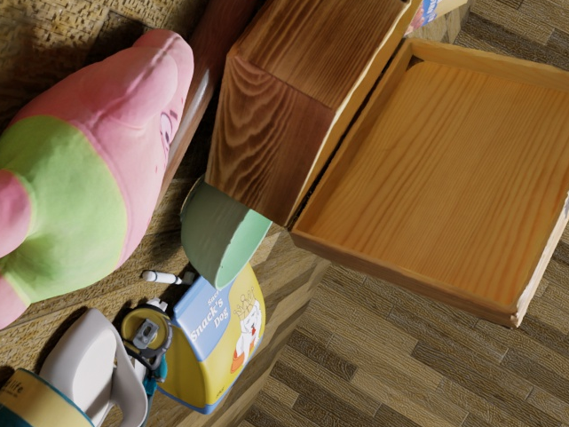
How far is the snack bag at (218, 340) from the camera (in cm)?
107.0
